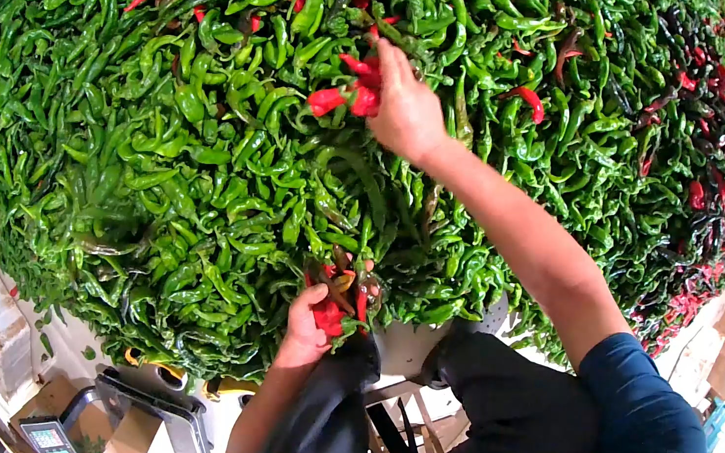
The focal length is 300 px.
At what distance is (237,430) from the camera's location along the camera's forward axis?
31.9 centimetres

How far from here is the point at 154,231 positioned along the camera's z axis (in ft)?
1.345

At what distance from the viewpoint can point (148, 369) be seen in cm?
51.7

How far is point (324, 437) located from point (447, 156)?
0.326 m

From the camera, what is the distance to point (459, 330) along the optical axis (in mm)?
581

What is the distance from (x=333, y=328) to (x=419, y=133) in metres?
0.266

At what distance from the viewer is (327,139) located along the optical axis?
1.567 feet

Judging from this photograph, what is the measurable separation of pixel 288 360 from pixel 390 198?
0.295 metres

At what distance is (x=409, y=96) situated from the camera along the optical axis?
323 millimetres

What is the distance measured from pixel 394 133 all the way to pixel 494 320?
45.2 cm

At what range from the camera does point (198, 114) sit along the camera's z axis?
1.127 ft

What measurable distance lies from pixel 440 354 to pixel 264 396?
360 millimetres

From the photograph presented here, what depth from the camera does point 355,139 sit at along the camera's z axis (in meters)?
0.453

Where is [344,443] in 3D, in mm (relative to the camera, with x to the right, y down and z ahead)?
(-20, 219, 246)

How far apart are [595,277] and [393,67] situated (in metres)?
0.329

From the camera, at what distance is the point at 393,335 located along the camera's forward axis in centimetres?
60.0

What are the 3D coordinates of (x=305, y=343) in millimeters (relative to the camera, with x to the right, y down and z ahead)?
(-81, 163, 393)

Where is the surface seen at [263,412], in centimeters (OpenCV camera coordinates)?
(-13.4, 24.6, 32.9)
